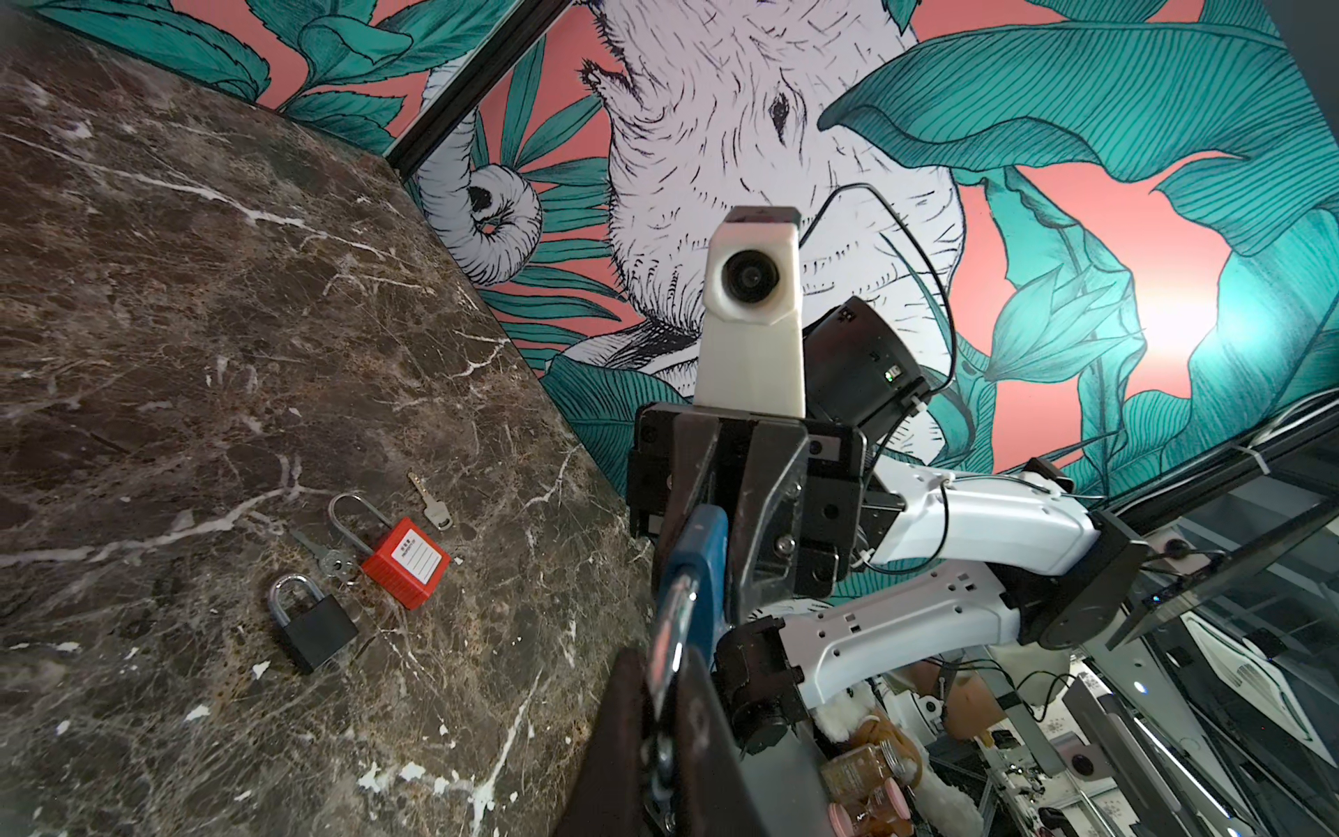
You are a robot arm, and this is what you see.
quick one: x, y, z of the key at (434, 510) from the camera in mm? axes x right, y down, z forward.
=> -184, 83, 392
